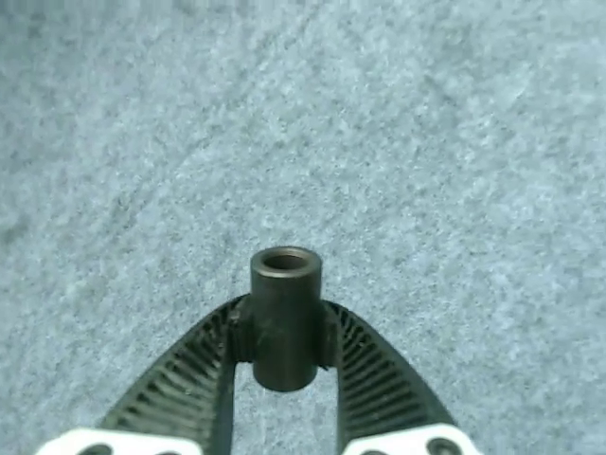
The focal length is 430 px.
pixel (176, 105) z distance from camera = 187mm.
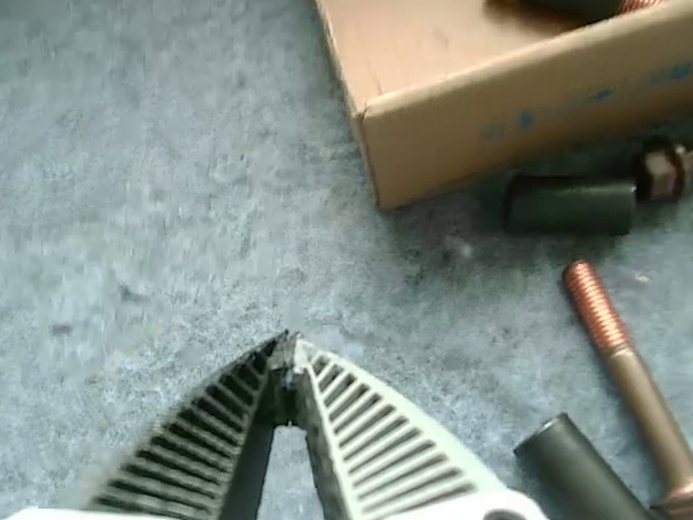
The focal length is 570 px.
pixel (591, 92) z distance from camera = 163mm.
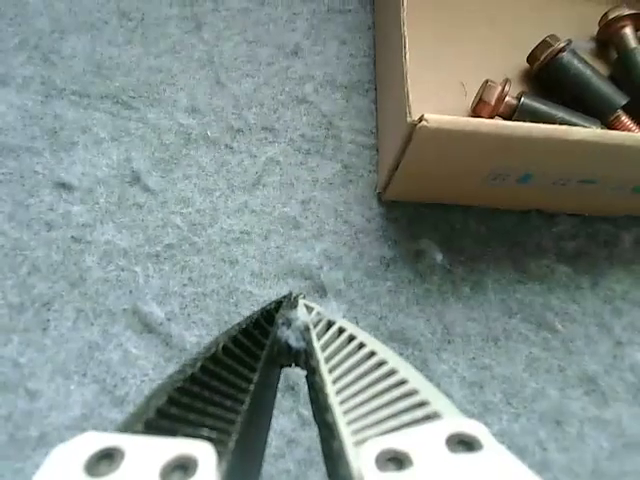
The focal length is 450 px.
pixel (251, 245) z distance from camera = 174mm.
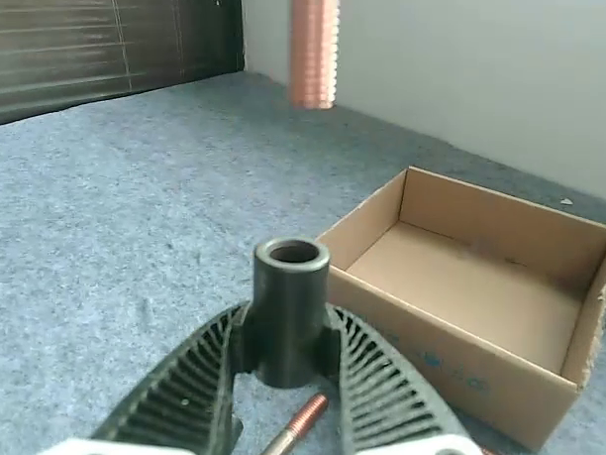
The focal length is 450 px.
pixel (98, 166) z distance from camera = 464mm.
